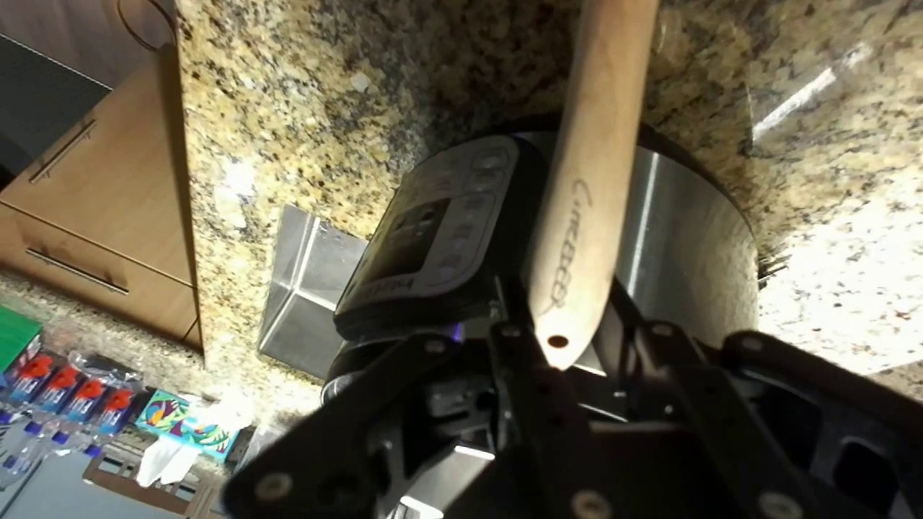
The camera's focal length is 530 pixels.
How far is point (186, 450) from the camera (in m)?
1.307
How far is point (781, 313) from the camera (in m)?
0.419
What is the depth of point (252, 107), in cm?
40.8
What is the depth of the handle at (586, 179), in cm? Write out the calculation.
Actual size ≈ 2.2 cm
Endpoints: (550, 172), (629, 189)
Apparent size = √((629 - 550)² + (189 - 172)²) = 81 px
Distance = focal length · actual size / apparent size = 530 · 2.2 / 81 = 14.4 cm
